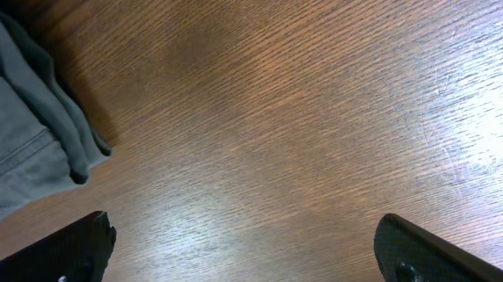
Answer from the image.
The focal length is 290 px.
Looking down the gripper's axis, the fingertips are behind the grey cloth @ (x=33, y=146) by 0.10 meters.
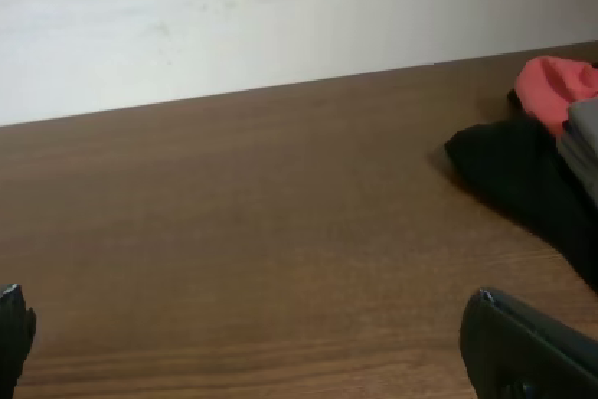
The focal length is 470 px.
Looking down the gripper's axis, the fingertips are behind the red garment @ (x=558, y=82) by 0.34 meters.
